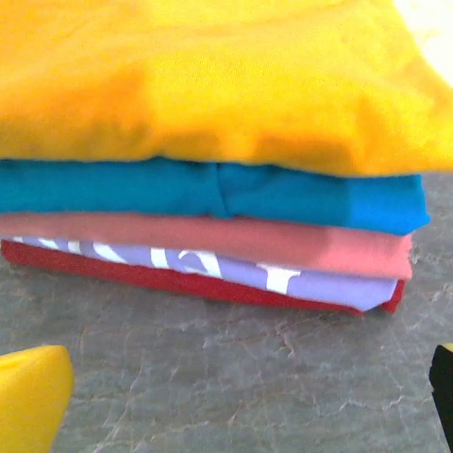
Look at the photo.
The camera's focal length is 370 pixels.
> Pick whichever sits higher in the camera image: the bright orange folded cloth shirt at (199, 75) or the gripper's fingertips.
the bright orange folded cloth shirt at (199, 75)
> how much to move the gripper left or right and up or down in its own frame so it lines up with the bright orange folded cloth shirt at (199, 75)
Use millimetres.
17 mm to the left, 63 mm up
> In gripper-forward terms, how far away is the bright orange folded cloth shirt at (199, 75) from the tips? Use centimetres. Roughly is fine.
7 cm
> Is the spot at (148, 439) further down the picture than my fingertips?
yes
